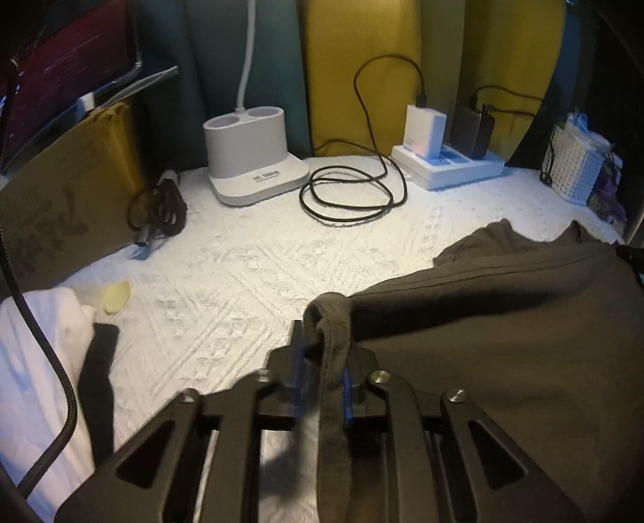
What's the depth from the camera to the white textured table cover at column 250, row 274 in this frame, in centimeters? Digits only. 17.2
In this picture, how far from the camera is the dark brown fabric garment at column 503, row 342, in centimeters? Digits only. 11.2
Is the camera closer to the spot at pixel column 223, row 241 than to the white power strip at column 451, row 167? yep
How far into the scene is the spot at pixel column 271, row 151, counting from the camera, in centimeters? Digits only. 25.1
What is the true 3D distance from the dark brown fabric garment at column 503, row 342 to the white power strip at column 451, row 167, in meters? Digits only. 0.212
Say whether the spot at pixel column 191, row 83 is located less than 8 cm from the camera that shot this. nope
